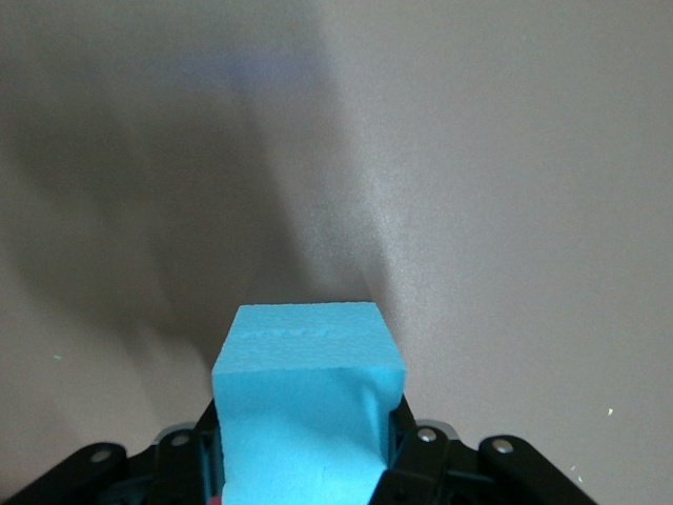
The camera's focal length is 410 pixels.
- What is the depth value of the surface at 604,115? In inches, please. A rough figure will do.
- 7 inches
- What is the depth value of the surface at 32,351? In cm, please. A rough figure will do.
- 17 centimetres
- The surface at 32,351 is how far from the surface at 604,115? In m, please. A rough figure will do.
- 0.26 metres
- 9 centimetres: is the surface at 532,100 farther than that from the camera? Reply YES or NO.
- YES
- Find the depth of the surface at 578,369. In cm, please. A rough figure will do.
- 20 centimetres
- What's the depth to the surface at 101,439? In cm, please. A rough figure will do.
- 18 centimetres
